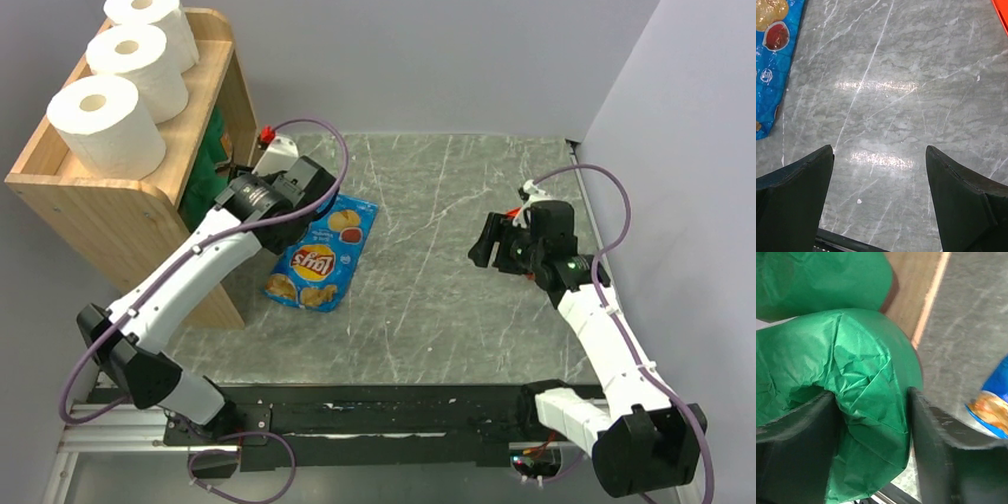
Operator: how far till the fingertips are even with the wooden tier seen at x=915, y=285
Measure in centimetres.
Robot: 13.0 centimeters
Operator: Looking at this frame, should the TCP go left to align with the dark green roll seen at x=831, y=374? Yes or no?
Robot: yes
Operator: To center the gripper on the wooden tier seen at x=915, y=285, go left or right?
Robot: right
